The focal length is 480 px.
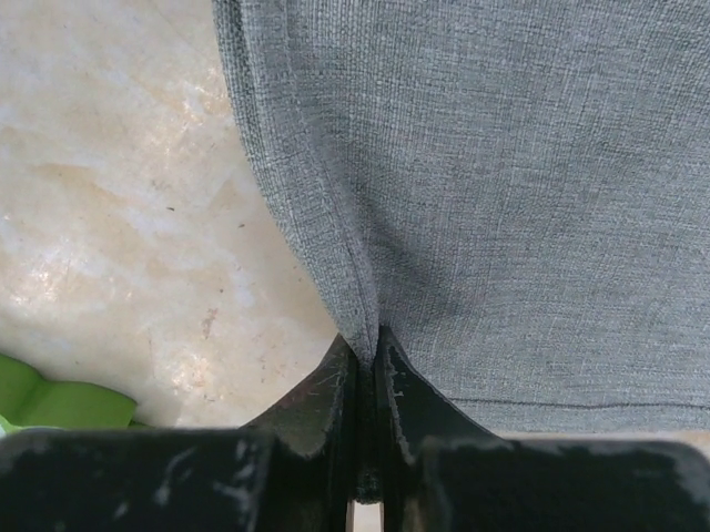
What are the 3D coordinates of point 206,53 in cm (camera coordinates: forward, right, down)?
(10.9, -3.3, -4.8)

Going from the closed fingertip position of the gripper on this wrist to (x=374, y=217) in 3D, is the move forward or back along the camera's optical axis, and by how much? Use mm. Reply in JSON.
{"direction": "back", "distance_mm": 21}

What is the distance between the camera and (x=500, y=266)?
137 millimetres

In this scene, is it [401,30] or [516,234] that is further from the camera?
[516,234]

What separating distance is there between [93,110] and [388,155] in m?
0.070

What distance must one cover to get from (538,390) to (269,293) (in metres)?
0.097

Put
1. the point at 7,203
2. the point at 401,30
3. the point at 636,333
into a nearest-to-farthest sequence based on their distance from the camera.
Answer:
the point at 401,30, the point at 7,203, the point at 636,333

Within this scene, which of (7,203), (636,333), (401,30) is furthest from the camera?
(636,333)

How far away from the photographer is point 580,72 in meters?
0.109

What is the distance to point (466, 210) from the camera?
127 millimetres

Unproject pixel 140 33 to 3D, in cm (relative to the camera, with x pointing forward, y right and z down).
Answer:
(10.7, -4.7, -5.1)

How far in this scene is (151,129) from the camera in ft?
0.385

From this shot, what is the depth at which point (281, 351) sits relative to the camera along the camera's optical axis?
15.3 centimetres

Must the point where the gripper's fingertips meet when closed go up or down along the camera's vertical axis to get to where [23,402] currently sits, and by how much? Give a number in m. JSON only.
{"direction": "down", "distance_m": 0.019}

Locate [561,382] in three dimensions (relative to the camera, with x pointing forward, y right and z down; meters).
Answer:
(0.160, 0.071, 0.040)

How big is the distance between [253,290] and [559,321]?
9.5 cm

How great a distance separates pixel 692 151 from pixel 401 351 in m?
0.093

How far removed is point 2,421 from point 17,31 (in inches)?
4.09

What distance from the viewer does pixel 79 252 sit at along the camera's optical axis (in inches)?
5.25

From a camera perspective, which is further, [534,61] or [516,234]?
[516,234]

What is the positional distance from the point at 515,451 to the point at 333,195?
0.094 metres

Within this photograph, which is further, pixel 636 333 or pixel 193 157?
pixel 636 333

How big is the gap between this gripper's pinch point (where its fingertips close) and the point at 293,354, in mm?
25

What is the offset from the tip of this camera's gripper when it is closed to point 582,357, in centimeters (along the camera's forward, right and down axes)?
(0.6, 7.1, 0.9)

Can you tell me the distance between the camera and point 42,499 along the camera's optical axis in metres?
0.031

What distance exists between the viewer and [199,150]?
4.73 inches

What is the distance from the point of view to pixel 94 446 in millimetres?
34
